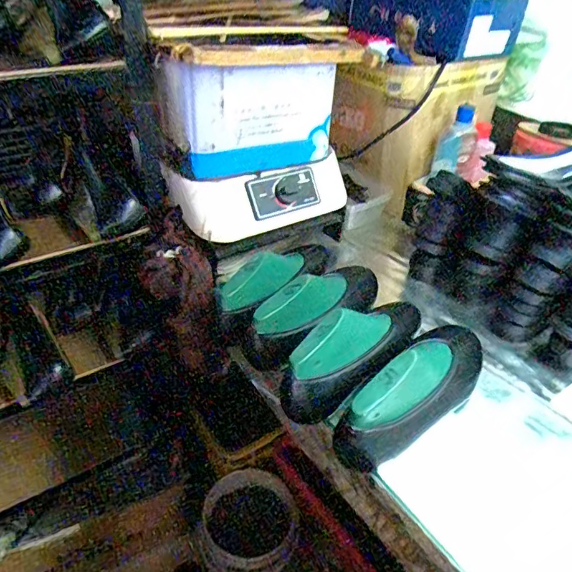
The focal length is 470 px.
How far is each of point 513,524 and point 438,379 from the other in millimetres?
173

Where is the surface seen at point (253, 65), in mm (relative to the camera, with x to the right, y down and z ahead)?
(-40, -273, 585)

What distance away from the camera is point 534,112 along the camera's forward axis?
86.8cm

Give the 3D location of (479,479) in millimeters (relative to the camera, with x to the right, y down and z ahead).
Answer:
(217, 217, 531)

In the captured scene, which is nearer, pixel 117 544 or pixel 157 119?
pixel 157 119

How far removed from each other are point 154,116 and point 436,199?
1.396 feet

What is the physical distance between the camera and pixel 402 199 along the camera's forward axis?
0.877 metres

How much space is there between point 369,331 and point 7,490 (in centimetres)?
69.2

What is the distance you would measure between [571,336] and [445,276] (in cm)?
19.4

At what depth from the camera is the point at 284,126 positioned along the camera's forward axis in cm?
68.0

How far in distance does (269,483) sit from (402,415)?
581mm

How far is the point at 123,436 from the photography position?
870 mm

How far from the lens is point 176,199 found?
68.9cm

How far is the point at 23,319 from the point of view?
0.726m

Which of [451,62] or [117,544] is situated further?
[117,544]

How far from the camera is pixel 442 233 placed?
726 mm

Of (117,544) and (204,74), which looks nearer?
(204,74)

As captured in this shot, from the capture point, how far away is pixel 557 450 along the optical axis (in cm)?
52.1

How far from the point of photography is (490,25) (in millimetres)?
778

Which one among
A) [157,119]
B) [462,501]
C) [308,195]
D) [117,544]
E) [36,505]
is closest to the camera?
[462,501]

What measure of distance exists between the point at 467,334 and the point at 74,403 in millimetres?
639

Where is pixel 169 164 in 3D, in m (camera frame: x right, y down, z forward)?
(-0.168, -0.175, 0.685)

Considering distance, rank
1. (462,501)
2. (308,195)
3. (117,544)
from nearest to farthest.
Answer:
(462,501), (308,195), (117,544)
